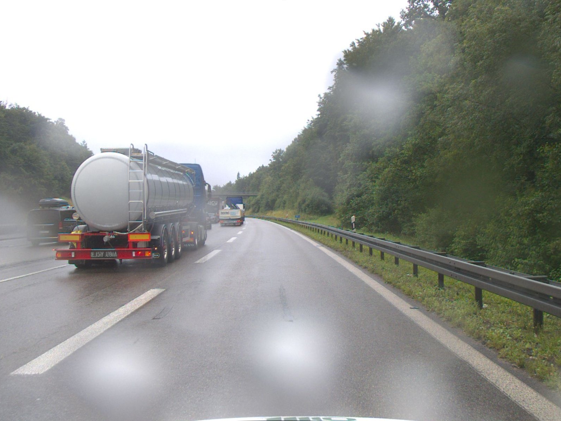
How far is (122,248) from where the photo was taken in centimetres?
1598

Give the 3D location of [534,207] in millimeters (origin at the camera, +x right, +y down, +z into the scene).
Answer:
(7512, -81, 16692)

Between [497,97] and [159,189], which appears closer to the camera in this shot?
[159,189]

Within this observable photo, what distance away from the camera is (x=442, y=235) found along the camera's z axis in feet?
87.9

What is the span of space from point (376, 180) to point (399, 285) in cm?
3456

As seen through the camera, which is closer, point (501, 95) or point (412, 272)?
point (412, 272)

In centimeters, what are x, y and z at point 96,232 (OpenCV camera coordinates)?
(-469, 53, 1443)

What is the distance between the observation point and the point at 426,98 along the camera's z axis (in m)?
33.9

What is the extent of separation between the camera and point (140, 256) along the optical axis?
1428 centimetres

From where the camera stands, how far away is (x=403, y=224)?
1468 inches

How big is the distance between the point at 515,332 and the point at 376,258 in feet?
35.5

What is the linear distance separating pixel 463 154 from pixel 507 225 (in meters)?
4.34

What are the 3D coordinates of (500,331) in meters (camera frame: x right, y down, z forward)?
(2.53, 1.33, 6.52)

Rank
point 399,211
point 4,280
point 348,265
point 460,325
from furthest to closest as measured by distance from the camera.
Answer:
1. point 399,211
2. point 348,265
3. point 4,280
4. point 460,325

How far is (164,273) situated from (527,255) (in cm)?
1153

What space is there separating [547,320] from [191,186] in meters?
18.9

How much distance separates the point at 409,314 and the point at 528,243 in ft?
36.1

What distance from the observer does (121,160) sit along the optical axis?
48.3ft

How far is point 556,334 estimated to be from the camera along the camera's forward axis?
6755 mm

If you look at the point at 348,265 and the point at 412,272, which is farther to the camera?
the point at 348,265

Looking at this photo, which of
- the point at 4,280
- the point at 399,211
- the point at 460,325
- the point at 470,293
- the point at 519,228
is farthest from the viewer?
the point at 399,211

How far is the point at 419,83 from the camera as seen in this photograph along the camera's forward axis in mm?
34850

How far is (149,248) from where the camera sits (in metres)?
14.3
